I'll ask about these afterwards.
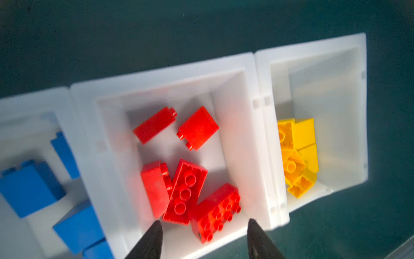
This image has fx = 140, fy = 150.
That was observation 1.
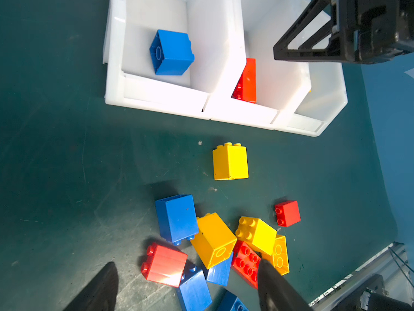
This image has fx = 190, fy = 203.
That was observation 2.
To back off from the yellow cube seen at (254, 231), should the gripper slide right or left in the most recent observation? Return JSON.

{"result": "left"}

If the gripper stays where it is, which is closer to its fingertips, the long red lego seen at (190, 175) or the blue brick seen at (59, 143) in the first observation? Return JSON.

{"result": "long red lego"}

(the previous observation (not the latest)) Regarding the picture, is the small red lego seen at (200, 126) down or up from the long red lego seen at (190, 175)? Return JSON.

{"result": "up"}

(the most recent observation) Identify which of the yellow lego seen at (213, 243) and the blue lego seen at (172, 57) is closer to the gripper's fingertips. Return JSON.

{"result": "yellow lego"}

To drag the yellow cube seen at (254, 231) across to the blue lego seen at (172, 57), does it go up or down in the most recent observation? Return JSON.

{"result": "up"}

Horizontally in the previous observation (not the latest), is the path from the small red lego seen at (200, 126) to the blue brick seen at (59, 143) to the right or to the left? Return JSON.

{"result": "left"}

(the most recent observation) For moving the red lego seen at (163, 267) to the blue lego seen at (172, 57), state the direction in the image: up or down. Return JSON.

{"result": "up"}

